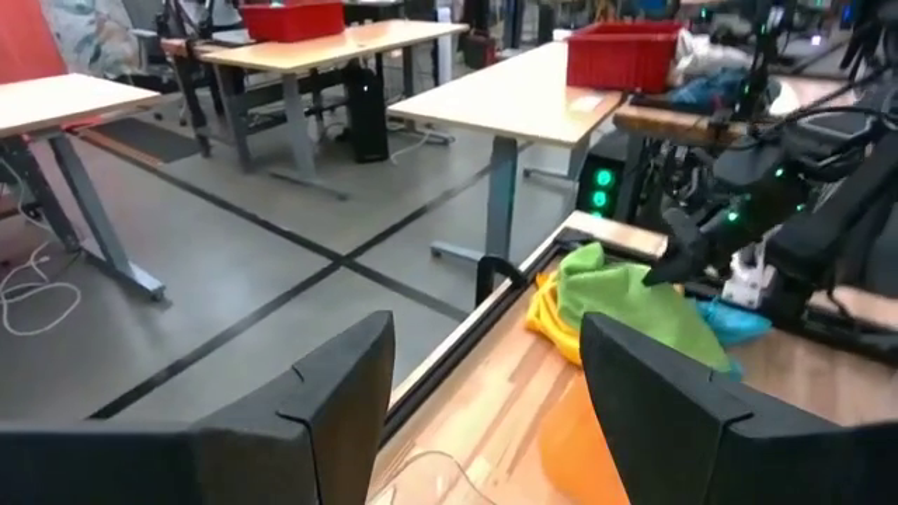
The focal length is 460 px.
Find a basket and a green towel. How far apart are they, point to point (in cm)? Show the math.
Basket: pixel (619, 51), depth ≈ 184.7 cm
Green towel: pixel (599, 288), depth ≈ 65.6 cm
Difference across the image ≈ 100.3 cm
Depth difference = 184.7 - 65.6 = 119.1 cm
Straight-line distance = √(difference across the image² + depth difference²) = √(100.3² + 119.1²) = 155.7 cm
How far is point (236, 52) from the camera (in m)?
2.739
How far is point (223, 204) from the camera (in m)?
2.941
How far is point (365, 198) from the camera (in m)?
2.999
